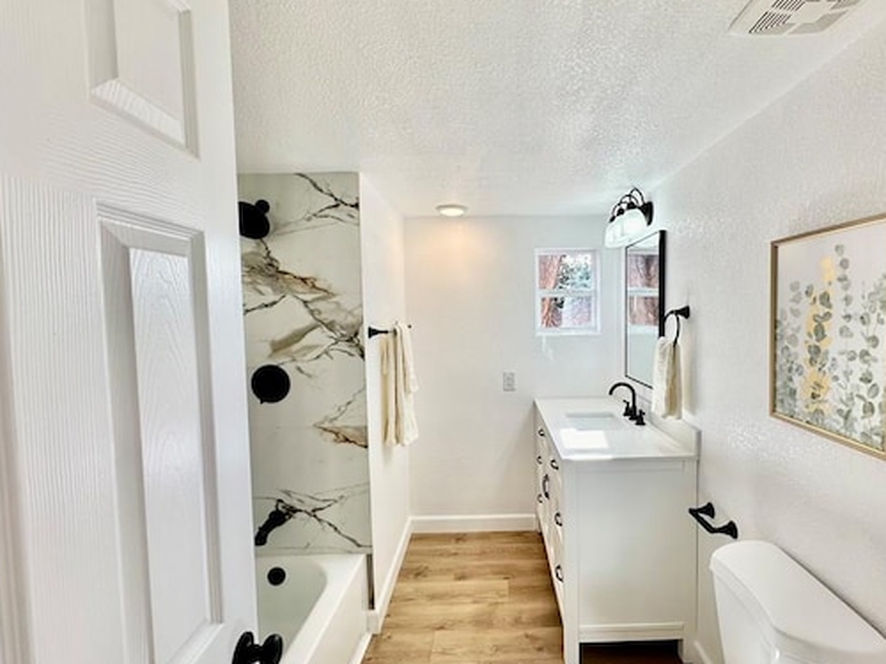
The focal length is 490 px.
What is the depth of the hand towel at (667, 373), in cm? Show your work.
Edges: (665, 337), (665, 417)
Real size ≈ 35.3 cm
Size in pixels = 417 − 337 = 80 px
Depth = focal length × real size ÷ size in pixels = 490 × 35.3 ÷ 80 = 216.2 cm
